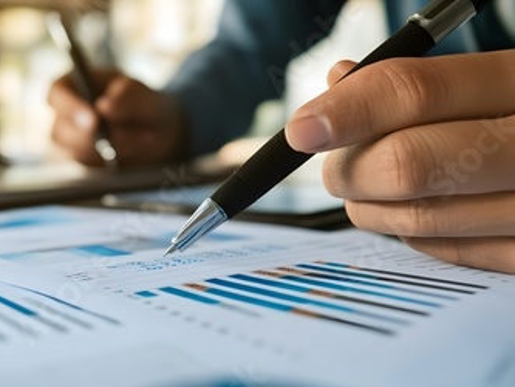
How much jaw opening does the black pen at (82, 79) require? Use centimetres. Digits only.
1

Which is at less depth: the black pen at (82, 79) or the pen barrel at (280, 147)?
pen barrel

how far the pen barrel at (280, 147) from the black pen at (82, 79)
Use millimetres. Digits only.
347

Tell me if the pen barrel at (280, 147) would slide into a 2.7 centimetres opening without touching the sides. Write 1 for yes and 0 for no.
1

